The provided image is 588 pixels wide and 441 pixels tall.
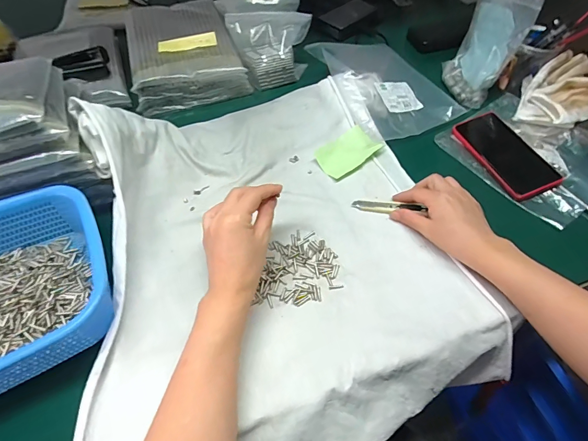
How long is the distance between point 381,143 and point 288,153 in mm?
146

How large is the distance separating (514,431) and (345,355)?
59.0 centimetres

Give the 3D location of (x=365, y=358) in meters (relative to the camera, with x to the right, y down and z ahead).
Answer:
(0.074, 0.142, 0.361)

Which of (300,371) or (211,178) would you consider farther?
(211,178)

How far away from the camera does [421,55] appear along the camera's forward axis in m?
0.71

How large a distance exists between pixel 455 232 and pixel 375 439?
24.1cm

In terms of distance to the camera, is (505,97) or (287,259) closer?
(287,259)

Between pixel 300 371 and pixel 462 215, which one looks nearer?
pixel 300 371

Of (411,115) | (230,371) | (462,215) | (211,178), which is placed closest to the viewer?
(230,371)

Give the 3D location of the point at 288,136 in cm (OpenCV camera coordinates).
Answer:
(-0.8, -13.2, 56.1)

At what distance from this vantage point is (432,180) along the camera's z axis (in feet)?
1.47

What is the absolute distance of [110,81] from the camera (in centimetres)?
63.5

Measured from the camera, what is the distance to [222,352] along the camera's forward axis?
326 millimetres

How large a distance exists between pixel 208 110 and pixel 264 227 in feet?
1.13

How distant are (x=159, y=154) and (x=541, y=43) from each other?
60.7cm

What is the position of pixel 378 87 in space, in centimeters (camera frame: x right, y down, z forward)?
(14.0, -21.9, 58.0)

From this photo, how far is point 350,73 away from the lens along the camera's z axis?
1.901ft

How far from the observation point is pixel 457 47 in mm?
652

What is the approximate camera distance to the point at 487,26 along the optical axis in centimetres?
59.7

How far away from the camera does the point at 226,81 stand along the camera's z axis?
2.041ft

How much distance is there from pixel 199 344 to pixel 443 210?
0.995 ft

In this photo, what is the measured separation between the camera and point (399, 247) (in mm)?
438

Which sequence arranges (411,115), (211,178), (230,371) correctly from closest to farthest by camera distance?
(230,371)
(211,178)
(411,115)
